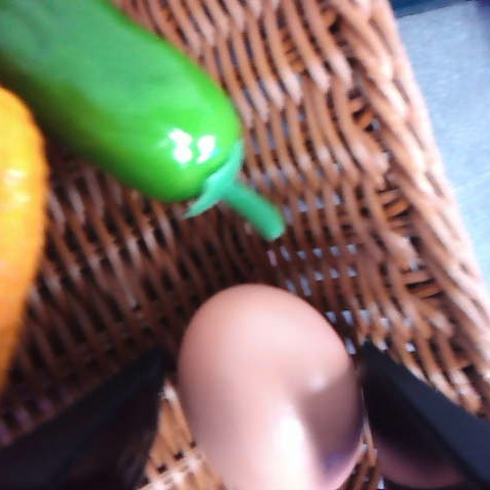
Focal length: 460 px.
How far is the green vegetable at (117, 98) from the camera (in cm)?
9.7
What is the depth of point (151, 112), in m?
0.092
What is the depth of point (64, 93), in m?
0.091
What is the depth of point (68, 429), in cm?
8.2
